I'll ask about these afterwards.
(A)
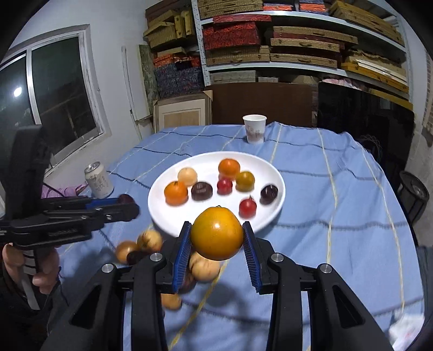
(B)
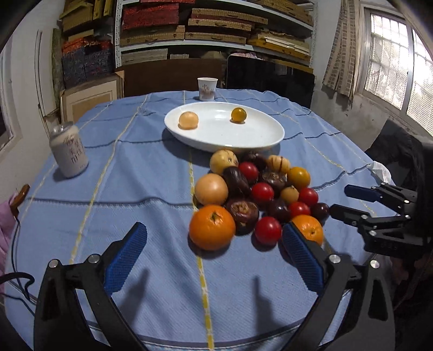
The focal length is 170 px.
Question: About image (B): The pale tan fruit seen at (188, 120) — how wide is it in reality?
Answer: Around 4 centimetres, I'd say.

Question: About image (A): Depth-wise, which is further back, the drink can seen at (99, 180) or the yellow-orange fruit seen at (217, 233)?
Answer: The drink can sits farther back.

